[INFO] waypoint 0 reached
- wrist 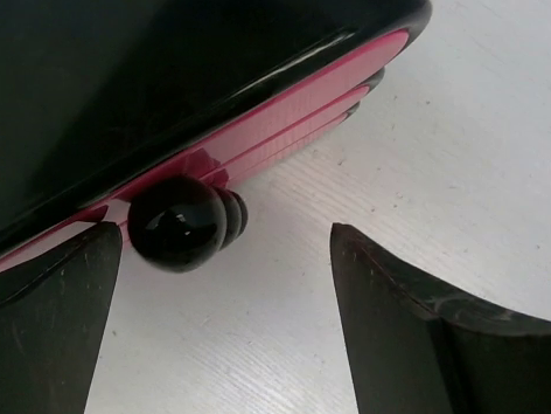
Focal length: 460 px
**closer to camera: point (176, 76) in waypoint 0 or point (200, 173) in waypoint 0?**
Point (176, 76) in waypoint 0, I think.

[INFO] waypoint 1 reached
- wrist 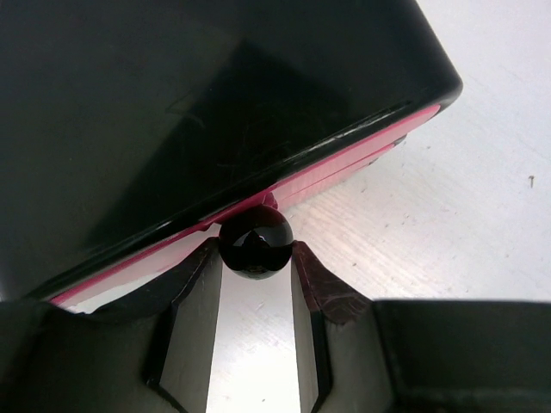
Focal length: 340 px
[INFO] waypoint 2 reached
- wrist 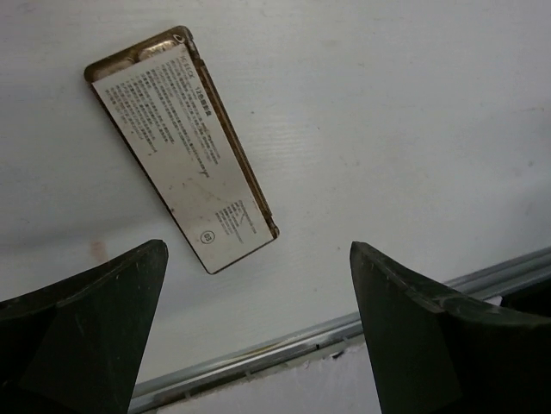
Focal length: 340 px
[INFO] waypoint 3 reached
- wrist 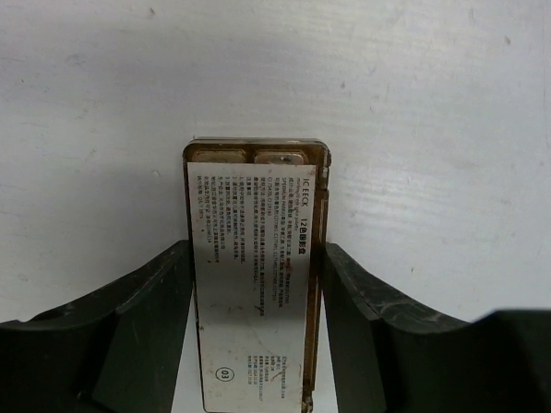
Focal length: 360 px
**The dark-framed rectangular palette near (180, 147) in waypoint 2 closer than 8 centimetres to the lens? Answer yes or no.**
no

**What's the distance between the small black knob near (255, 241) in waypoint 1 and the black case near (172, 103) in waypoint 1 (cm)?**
~6.1 centimetres

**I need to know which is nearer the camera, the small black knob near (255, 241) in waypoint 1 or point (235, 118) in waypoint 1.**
Point (235, 118) in waypoint 1 sits closer.

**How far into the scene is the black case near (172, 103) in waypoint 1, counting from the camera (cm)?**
I'd say 11.4 centimetres.

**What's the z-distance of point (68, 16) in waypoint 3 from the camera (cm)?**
Its depth is about 12.0 centimetres.

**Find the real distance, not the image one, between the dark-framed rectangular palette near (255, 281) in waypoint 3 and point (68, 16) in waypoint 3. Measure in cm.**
My estimate is 11.2 centimetres.

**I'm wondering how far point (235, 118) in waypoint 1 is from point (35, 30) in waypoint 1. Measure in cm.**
7.9 centimetres

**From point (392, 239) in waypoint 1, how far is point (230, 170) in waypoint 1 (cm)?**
My estimate is 21.1 centimetres.

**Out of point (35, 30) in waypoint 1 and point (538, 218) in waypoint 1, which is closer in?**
Point (35, 30) in waypoint 1 is closer.

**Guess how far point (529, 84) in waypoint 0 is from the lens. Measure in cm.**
Approximately 29.3 centimetres.

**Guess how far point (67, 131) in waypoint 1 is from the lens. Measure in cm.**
It's roughly 11.5 centimetres from the lens.

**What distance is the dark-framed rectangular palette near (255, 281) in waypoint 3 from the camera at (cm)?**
That's 13.8 centimetres.

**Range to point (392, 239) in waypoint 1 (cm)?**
Maybe 28.5 centimetres.

